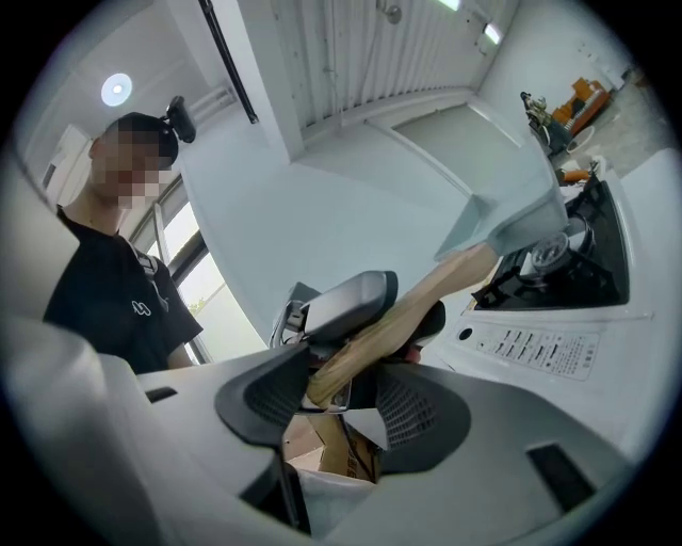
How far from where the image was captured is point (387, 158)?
4.841 feet

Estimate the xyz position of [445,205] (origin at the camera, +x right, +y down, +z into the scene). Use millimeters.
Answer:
(1002, -632, 1344)

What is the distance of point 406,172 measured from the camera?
4.696 ft

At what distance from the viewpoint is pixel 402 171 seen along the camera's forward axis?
4.701 feet

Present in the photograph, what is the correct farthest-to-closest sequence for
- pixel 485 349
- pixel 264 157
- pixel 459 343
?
1. pixel 264 157
2. pixel 459 343
3. pixel 485 349

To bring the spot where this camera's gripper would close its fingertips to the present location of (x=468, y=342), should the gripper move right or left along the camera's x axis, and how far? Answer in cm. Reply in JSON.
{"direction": "right", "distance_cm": 17.3}

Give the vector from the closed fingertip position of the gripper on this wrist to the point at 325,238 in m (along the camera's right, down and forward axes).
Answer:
(-0.130, -0.308, 1.154)

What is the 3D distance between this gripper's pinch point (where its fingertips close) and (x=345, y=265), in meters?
1.107

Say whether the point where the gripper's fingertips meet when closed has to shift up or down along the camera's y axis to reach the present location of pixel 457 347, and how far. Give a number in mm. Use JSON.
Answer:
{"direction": "down", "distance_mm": 54}

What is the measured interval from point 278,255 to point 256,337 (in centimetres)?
84.2

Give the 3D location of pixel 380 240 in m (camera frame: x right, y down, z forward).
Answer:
(0.305, -0.239, 1.253)

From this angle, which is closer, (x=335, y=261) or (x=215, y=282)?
(x=335, y=261)

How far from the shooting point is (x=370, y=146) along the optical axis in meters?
1.518

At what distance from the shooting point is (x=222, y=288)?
1.495m

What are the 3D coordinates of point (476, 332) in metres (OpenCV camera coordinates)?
(0.179, 0.082, 0.170)

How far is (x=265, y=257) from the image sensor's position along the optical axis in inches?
48.45

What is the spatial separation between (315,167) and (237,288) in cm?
133.9

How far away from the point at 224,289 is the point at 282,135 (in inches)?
64.02

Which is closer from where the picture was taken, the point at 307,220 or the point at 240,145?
the point at 307,220

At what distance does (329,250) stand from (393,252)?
50.3 centimetres

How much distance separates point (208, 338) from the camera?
136.7 cm

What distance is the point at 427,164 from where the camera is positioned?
1473mm

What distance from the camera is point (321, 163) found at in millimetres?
1450

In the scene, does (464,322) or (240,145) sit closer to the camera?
(464,322)

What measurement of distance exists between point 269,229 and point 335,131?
4.657ft

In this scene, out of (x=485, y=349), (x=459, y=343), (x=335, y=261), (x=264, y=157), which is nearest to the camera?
(x=485, y=349)

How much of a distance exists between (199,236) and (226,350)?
4.641 feet
